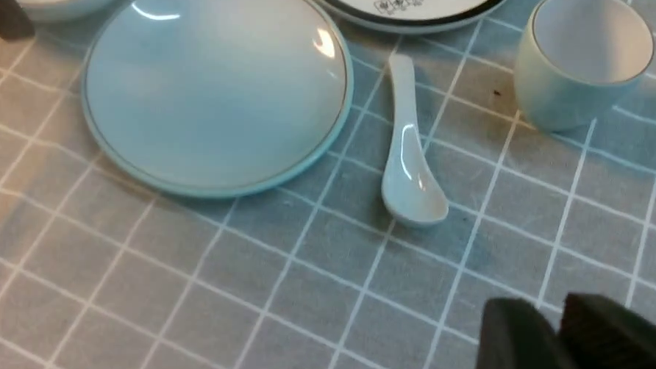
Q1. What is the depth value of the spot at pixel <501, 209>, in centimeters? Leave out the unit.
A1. 43.5

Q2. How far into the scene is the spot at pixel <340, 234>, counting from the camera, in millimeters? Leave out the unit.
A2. 421

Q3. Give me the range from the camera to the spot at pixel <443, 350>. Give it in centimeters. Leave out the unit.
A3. 39.2

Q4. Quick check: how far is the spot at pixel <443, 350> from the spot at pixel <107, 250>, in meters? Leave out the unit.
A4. 0.211

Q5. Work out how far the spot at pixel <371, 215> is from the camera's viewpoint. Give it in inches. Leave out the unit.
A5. 16.9

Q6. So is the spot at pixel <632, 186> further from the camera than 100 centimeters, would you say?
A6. Nope.

